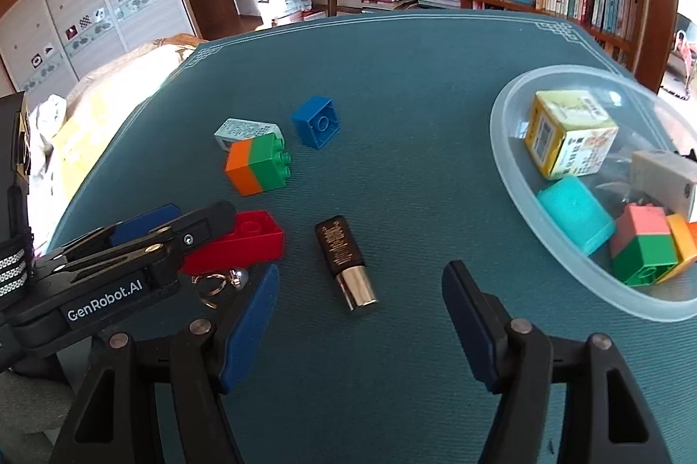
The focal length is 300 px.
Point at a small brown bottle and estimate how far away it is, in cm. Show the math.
Position in the image: (344, 259)
Endpoints: (328, 270), (362, 257)
Apparent span = sqrt((362 - 328)^2 + (270 - 257)^2) = 36 px
Physical span: about 1.9 cm
Depth = focal length * physical span / apparent span = 300 * 1.9 / 36 = 15.8 cm
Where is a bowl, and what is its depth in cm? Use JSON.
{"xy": [513, 166], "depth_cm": 14.9}
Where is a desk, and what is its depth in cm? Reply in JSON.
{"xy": [414, 88], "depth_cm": 28.3}
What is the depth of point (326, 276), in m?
0.172
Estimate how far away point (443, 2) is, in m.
1.256
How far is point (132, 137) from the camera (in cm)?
35.2
